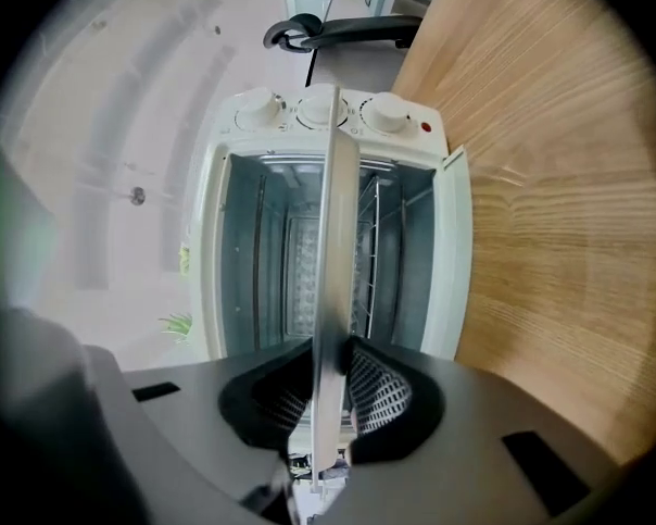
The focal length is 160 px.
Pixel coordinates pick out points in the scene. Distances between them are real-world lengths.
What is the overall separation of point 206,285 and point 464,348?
0.250 metres

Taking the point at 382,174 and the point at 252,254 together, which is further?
the point at 252,254

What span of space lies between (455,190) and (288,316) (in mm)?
376

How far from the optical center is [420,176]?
0.487ft

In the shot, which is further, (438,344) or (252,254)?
(252,254)

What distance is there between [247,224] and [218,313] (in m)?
0.101

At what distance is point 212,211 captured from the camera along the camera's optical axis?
0.130 metres

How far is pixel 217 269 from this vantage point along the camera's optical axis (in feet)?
0.457

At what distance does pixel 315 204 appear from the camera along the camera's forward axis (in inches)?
11.42

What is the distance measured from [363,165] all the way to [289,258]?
0.254 m

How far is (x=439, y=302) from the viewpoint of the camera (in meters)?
0.136

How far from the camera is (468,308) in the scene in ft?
0.401

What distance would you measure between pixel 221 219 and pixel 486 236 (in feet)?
0.790

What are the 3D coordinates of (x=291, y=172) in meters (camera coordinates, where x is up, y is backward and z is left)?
(0.102, -0.170, 0.042)

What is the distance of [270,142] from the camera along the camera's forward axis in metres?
0.126

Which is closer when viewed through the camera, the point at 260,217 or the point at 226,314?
the point at 226,314

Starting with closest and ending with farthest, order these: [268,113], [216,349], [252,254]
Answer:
1. [268,113]
2. [216,349]
3. [252,254]

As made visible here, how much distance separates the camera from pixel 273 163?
5.94 inches

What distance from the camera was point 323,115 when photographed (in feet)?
0.379

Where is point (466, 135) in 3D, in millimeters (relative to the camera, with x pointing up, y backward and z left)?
(136, -115, -147)

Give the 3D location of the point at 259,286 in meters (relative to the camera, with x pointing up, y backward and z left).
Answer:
(-0.033, -0.218, 0.095)

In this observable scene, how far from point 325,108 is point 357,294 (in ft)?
1.117

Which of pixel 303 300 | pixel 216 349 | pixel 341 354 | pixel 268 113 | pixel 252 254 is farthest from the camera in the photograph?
pixel 303 300
